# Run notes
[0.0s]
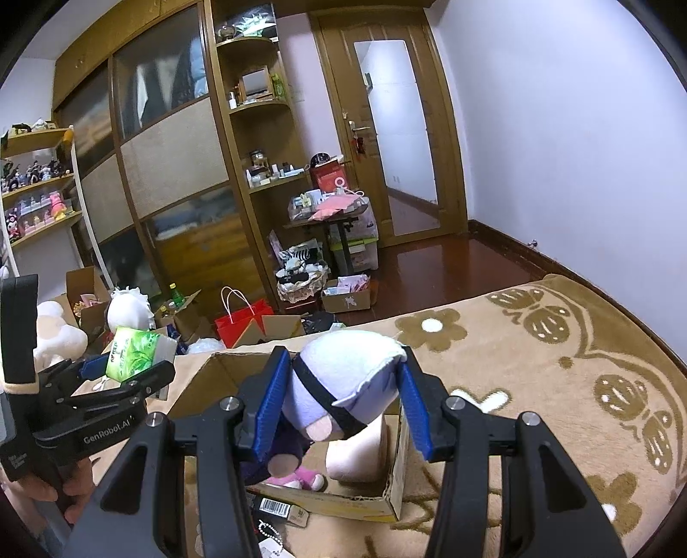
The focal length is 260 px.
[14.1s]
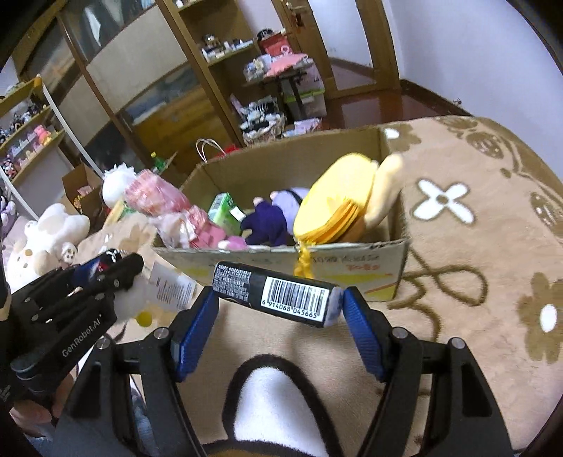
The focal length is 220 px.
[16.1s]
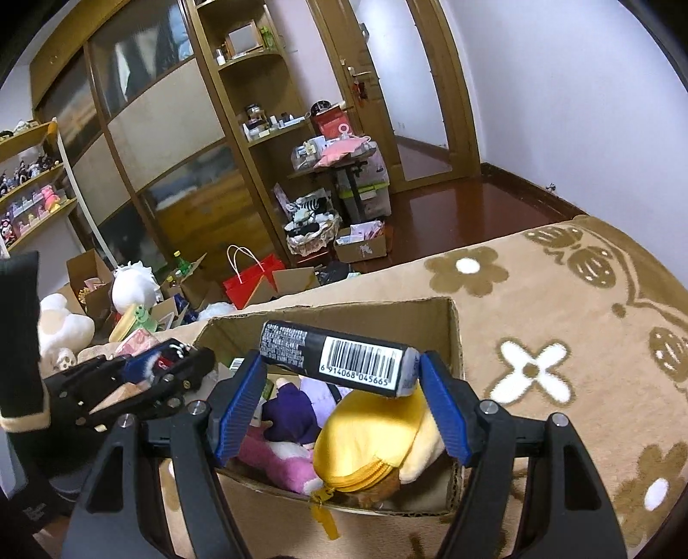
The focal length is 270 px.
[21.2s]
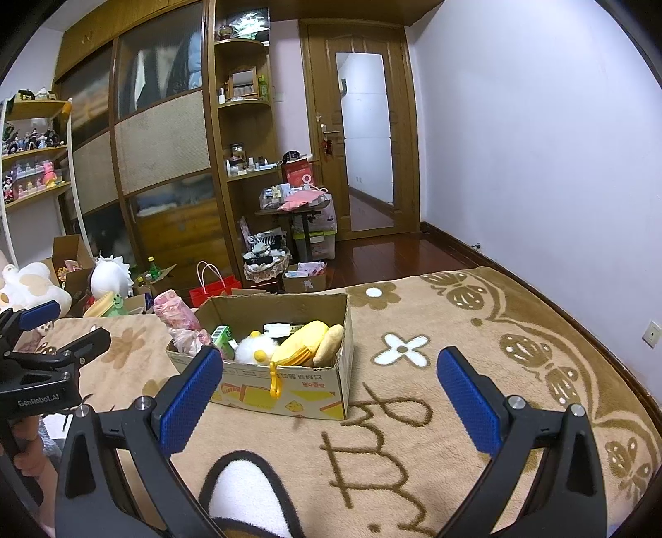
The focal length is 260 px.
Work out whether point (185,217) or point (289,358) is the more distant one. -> Point (185,217).
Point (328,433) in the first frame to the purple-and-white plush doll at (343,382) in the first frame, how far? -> 22 millimeters.
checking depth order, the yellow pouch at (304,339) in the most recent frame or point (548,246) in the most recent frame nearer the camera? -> The yellow pouch at (304,339) in the most recent frame.
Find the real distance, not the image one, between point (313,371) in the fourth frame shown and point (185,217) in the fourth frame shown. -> 1496 millimeters.
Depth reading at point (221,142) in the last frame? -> 1155 millimeters.
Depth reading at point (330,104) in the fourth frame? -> 1665 millimeters.
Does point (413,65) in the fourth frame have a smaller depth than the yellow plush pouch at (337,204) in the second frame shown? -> No.
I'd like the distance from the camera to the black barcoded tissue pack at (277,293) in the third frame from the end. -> 96 millimeters.
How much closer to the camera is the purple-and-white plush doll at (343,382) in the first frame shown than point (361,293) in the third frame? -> 288 millimeters.
